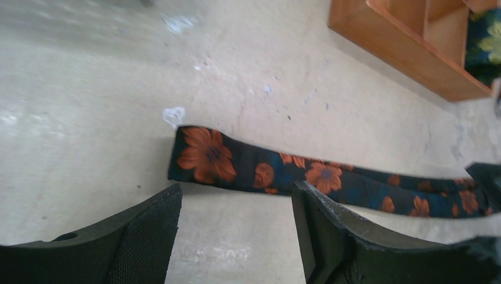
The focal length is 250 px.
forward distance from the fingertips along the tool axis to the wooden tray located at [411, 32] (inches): 6.5
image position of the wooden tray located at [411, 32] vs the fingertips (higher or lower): higher
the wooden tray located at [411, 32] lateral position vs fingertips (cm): right: 16.2
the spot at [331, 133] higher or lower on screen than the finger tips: higher
